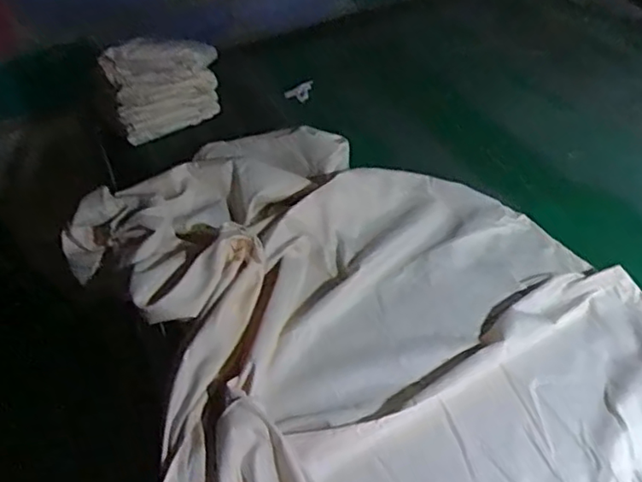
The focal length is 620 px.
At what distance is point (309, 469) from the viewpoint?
0.67 meters

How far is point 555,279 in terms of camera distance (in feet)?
2.83

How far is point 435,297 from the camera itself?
87.3cm

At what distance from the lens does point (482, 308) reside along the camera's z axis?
2.758 ft

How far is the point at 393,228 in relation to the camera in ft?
3.17

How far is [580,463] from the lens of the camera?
0.68m

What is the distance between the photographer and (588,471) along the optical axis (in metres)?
0.67

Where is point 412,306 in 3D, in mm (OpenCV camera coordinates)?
(129, 92, 866)

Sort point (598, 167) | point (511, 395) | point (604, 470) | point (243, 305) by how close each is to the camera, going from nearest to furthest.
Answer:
point (604, 470) < point (511, 395) < point (243, 305) < point (598, 167)

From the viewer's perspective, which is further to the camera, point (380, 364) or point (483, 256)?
point (483, 256)

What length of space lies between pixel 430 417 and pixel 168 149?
0.79 m

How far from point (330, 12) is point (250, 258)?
1.54 metres

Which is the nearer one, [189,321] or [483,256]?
[189,321]

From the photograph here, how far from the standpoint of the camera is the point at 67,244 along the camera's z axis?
923 mm

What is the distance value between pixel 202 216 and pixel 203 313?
0.24 metres

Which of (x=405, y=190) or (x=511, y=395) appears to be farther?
(x=405, y=190)

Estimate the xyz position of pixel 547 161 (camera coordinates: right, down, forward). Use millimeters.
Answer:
(401, -140, 1088)

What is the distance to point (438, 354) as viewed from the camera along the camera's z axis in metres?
0.80

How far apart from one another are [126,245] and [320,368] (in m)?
0.35

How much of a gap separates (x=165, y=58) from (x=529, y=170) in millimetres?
679

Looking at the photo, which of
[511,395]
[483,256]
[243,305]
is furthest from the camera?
[483,256]

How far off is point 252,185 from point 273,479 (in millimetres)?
477

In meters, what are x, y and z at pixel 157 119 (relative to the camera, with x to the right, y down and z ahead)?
(-0.324, -0.241, 1.221)
